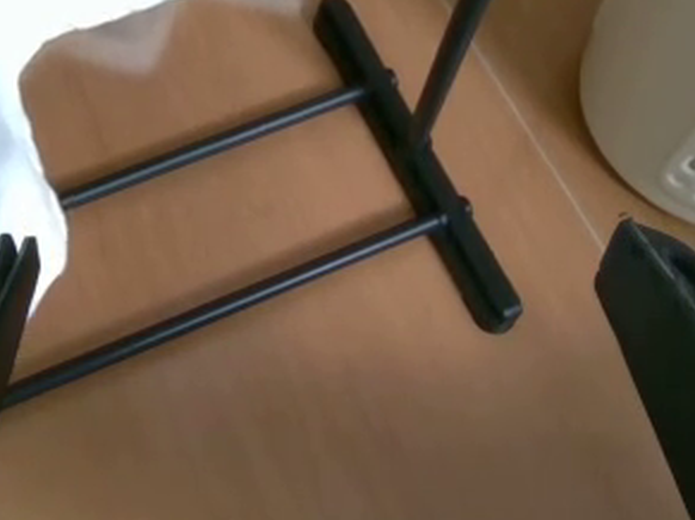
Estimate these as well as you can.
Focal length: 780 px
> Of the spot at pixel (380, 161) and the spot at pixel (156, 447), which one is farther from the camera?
spot at pixel (380, 161)
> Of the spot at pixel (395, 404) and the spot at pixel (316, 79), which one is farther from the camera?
spot at pixel (316, 79)
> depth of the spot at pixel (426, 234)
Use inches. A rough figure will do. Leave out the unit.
31
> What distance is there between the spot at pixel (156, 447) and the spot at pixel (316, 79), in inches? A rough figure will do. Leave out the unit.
17
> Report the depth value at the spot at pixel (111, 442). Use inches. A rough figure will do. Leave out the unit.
27
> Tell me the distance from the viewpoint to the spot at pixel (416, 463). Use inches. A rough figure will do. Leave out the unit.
28
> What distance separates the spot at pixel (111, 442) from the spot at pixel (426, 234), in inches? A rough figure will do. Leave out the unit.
14
